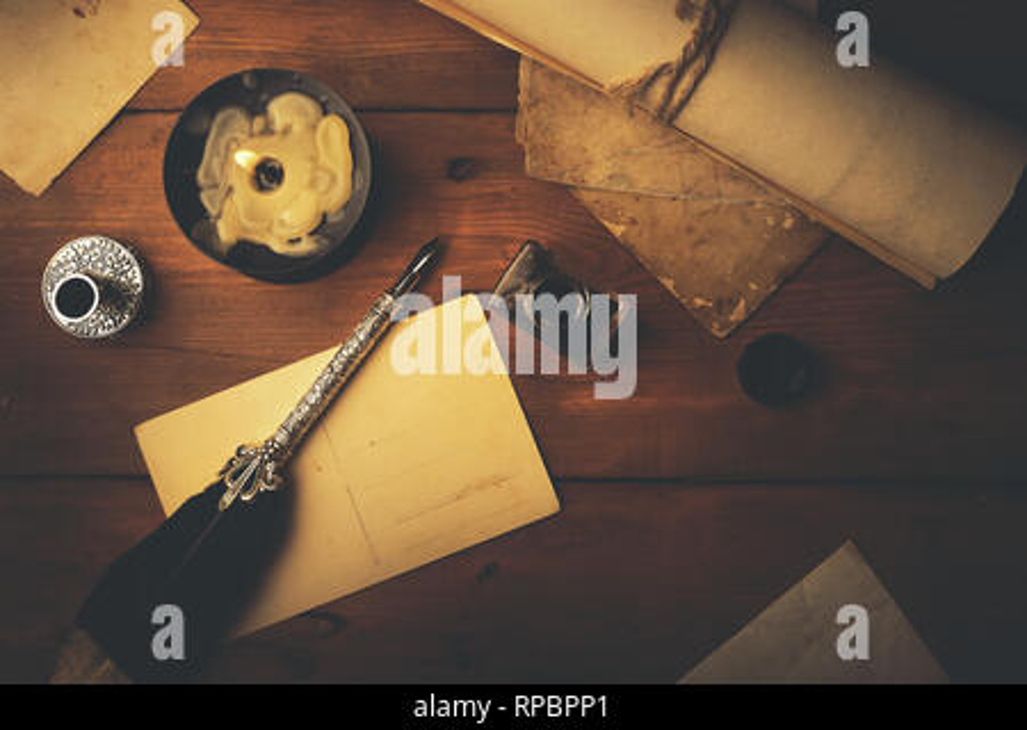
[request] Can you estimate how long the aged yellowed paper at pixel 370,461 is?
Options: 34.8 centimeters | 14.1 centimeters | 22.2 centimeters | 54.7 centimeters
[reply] 14.1 centimeters
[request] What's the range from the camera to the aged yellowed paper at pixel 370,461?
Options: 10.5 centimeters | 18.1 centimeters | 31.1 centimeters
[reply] 31.1 centimeters
